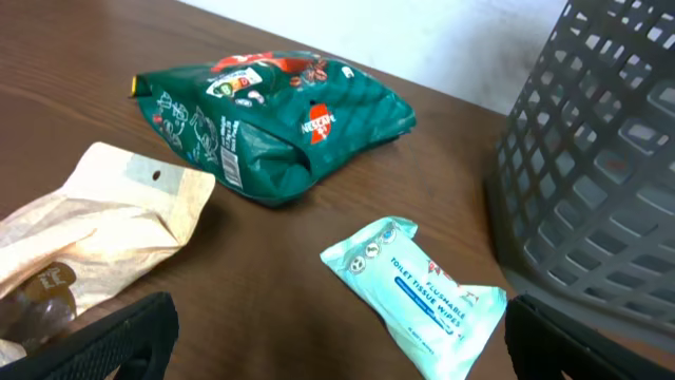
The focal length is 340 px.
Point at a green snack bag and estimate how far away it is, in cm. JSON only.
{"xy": [268, 116], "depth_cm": 27.6}
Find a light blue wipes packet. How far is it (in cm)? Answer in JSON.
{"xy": [441, 315], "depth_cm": 22.0}
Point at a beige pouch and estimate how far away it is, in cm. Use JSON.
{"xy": [92, 233], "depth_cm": 19.2}
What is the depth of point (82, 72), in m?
0.377
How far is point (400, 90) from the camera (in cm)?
55.8
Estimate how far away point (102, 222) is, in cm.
19.9
